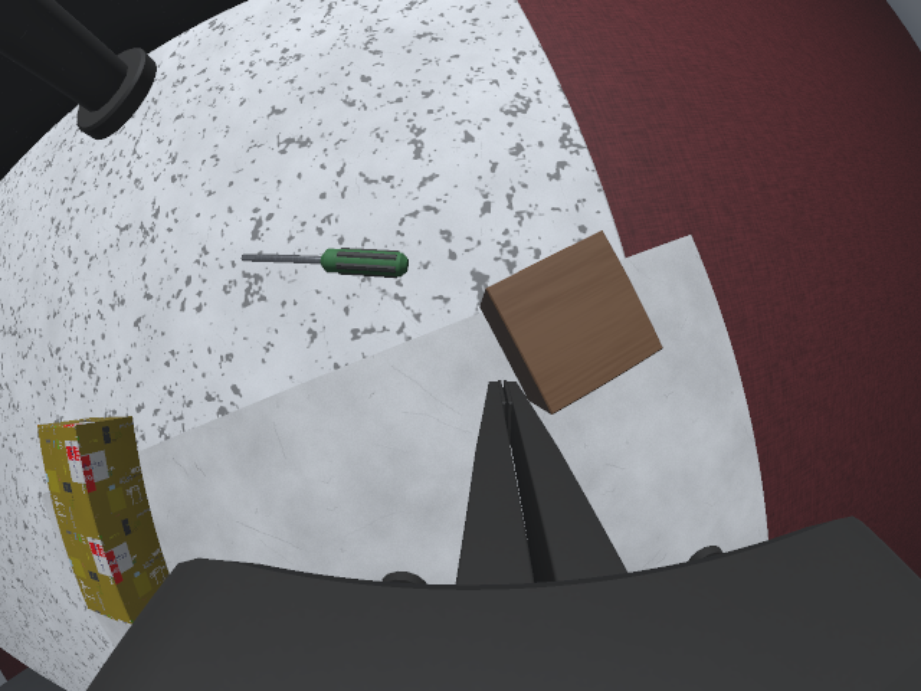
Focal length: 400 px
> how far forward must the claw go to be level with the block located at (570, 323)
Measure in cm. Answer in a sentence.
Along where the gripper points, the separation between its tips and the block located at (570, 323) is 2.6 cm.
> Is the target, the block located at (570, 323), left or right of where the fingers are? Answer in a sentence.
For alignment with the block located at (570, 323), the direction of travel is right.
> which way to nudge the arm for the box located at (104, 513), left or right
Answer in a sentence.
With respect to the fingers, the box located at (104, 513) is located on the left.
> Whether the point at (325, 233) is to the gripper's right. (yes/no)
no
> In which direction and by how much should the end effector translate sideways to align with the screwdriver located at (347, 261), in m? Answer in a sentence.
The horizontal offset in the image from the tool tip to the screwdriver located at (347, 261) is 0.072 m left.
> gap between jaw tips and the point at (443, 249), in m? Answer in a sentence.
The gap from the gripper tips to the point at (443, 249) is around 0.105 m.
